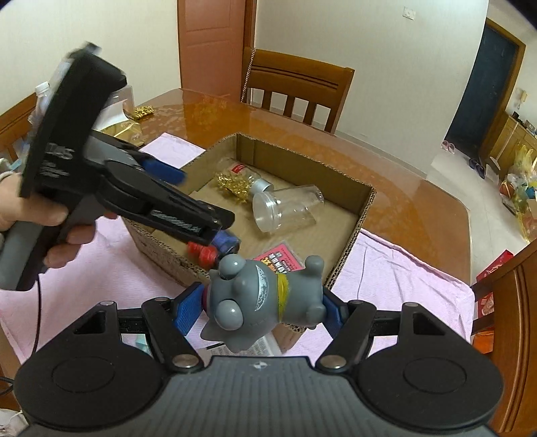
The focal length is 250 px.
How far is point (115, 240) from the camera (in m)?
0.34
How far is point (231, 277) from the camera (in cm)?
11.6
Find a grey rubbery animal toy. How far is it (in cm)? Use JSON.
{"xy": [248, 298], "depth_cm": 10.9}
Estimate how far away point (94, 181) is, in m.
0.12
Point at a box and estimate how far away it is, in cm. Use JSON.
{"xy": [331, 238], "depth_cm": 35.0}
